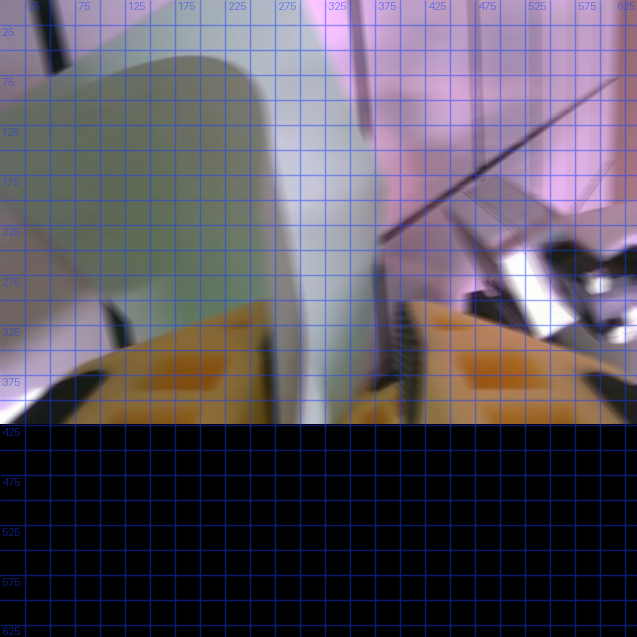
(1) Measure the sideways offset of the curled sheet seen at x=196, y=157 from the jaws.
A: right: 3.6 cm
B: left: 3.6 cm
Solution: B
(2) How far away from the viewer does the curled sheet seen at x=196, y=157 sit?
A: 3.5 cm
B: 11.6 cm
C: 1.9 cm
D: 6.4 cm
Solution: B
